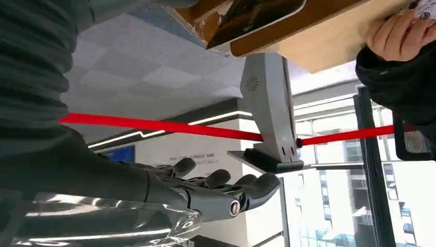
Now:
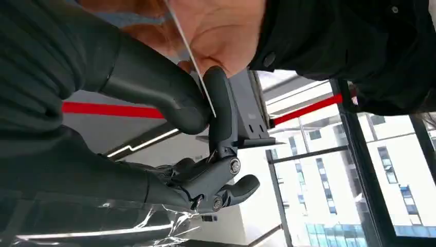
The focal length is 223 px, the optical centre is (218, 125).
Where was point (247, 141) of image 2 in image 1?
[279, 165]
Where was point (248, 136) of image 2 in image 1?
[280, 159]
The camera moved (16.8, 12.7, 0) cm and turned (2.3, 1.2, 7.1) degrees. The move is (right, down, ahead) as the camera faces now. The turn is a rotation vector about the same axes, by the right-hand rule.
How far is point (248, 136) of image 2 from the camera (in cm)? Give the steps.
Match in image 1: (280, 159)
Lens distortion: small
Without the rotation = (280, 159) rotated by (-2.3, -1.2, -7.1) degrees = (280, 160)
Parallax in x = 280 − 248 = 32 px
Pixels from centre = 280 − 218 = 62 px
Depth = (focal length × move right − pixels from centre × move ahead) / parallax = (223 × 16.8 − 62 × 0) / 32 = (3746.4 − 0) / 32 = 3746.4 / 32 = 117.1 cm
